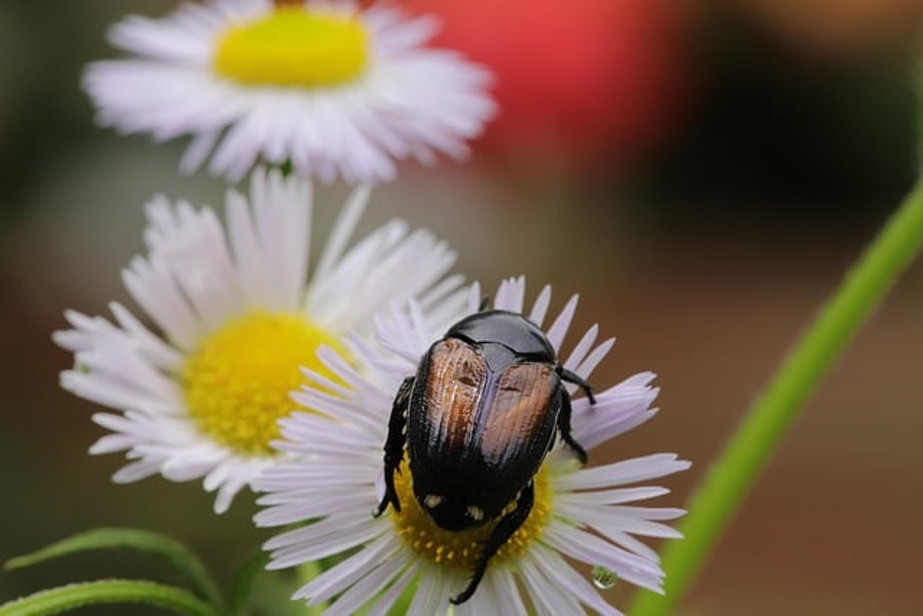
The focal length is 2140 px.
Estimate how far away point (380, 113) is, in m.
0.14
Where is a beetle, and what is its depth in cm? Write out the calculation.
Position in the image: (479, 426)
Edge pixels: (453, 602), (514, 313)
Apparent span = √((514 - 453)² + (602 - 313)²) = 295 px
Actual span ≈ 1.3 cm
Distance = focal length · actual span / apparent span = 2140 · 1.3 / 295 = 9.4 cm
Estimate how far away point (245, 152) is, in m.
0.13
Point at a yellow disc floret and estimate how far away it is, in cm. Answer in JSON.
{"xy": [465, 540], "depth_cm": 9.9}
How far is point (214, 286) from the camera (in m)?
0.12
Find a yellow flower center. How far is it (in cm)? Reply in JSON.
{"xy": [250, 377], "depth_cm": 11.8}
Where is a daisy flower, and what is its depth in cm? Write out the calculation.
Position in the image: (235, 328)
Edge pixels: (91, 449), (400, 221)
Apparent span = √((400 - 91)² + (449 - 221)²) = 384 px
Actual span ≈ 2.1 cm
Distance = focal length · actual span / apparent span = 2140 · 2.1 / 384 = 11.7 cm
